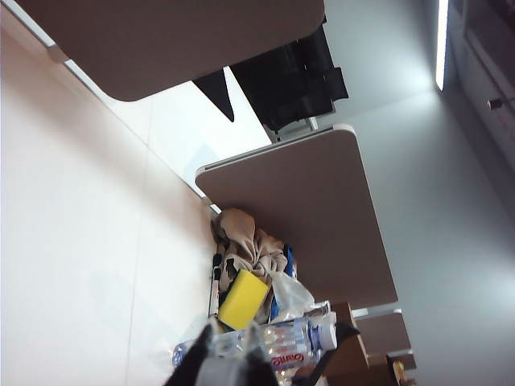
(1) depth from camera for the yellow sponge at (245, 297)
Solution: About 70.2 cm.
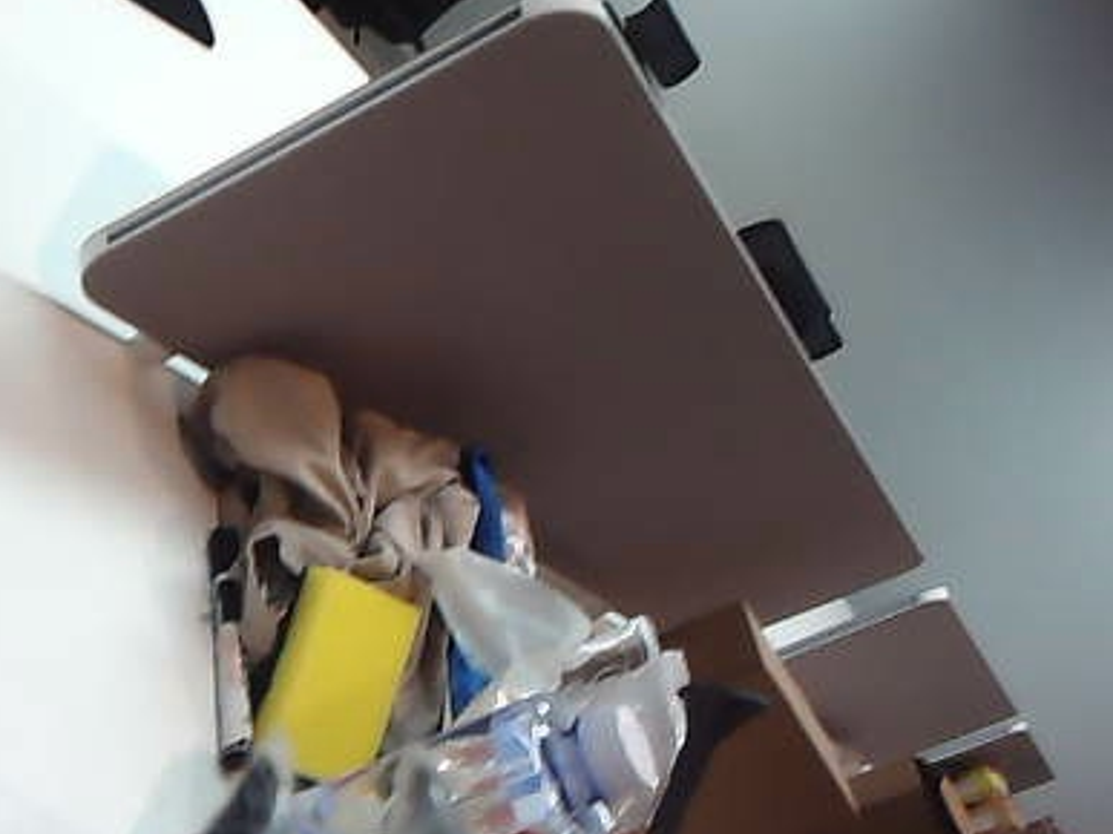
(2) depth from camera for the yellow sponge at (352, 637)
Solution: About 70.7 cm.
